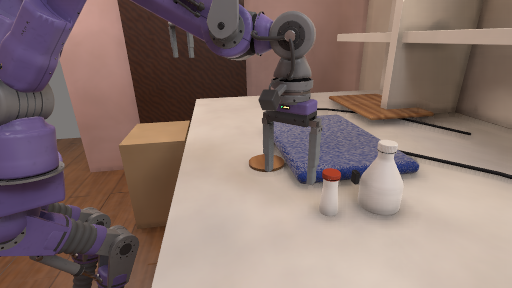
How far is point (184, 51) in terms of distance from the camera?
2026 millimetres

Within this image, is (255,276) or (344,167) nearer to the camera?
(255,276)

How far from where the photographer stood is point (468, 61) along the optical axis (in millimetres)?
1133

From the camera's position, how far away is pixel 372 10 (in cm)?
213.8

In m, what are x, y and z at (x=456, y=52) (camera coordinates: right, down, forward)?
(0.825, -0.376, 1.113)

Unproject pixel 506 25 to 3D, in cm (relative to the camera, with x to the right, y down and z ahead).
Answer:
(90.4, -42.8, 97.7)

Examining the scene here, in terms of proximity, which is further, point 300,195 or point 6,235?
point 6,235

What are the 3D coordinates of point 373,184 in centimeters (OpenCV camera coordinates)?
(22.5, 7.8, 51.9)

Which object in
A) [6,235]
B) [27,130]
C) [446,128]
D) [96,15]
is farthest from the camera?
[96,15]

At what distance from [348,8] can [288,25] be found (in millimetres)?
2120

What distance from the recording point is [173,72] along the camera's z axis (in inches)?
81.38

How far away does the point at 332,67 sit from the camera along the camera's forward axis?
2.325 metres

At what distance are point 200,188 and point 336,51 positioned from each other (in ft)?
6.660

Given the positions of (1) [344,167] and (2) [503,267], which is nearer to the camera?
(2) [503,267]

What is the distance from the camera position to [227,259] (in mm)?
435

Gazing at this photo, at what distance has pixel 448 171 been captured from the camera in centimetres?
69.6

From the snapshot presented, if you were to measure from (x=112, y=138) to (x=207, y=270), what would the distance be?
2.168 meters

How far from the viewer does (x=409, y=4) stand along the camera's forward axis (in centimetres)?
101.5

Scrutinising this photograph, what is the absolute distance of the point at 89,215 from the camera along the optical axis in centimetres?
102.3

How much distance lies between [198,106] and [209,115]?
0.203m

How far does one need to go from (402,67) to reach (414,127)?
259mm

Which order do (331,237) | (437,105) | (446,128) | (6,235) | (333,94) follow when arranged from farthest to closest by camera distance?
(333,94)
(437,105)
(446,128)
(6,235)
(331,237)

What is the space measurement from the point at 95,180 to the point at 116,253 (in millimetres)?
1545
